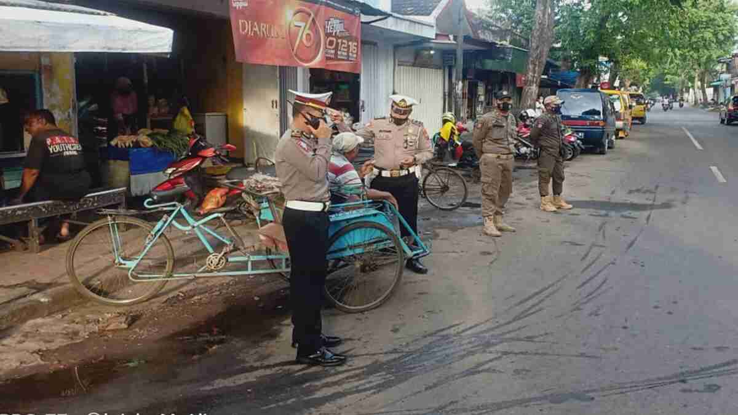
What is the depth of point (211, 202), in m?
6.39
